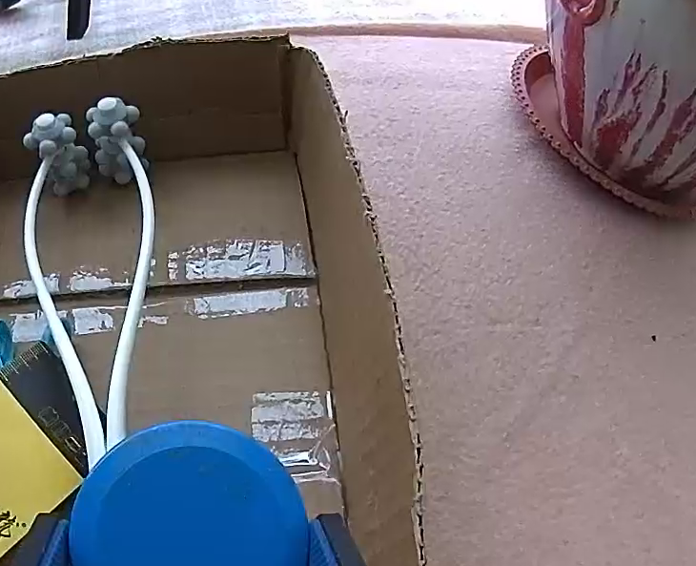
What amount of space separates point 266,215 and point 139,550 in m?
0.179

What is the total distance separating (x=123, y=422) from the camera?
172mm

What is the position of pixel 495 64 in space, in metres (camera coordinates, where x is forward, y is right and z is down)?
(0.364, 0.103, -0.144)

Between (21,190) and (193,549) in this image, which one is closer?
(193,549)

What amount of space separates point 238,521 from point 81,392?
96 mm

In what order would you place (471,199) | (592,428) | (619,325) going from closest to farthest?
(592,428) → (619,325) → (471,199)

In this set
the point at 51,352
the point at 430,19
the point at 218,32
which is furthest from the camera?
the point at 430,19

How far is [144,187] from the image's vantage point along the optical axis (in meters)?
0.221

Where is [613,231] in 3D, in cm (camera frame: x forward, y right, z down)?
(29.0, 14.2, -3.1)

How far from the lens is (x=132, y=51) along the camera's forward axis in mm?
231

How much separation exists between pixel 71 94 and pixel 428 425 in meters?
0.209

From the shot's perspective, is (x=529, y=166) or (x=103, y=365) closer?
(x=103, y=365)

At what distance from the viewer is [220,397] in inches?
8.25

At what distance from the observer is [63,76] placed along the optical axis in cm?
23.0

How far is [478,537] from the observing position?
0.195 metres

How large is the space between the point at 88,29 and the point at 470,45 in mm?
261

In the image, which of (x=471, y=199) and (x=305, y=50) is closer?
(x=305, y=50)

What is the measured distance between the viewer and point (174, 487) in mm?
105

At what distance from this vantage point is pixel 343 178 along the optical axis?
8.18 inches

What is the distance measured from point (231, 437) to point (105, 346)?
125 mm

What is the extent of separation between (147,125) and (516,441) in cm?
21.1

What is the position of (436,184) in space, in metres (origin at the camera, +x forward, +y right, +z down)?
(0.290, 0.045, -0.049)

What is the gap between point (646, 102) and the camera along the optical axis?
0.244 metres
